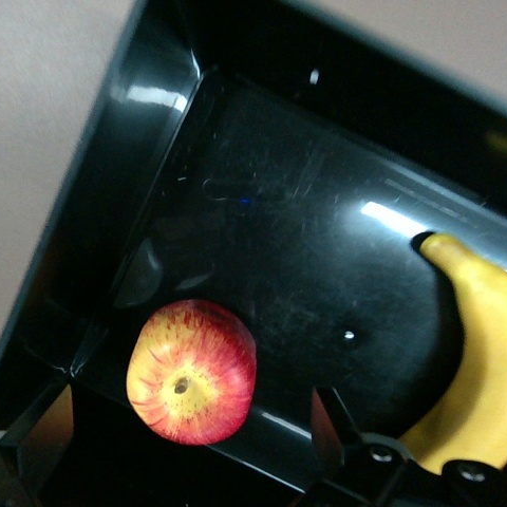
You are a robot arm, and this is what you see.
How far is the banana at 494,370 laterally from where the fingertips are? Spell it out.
sixteen centimetres right
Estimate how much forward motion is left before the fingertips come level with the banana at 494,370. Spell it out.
six centimetres
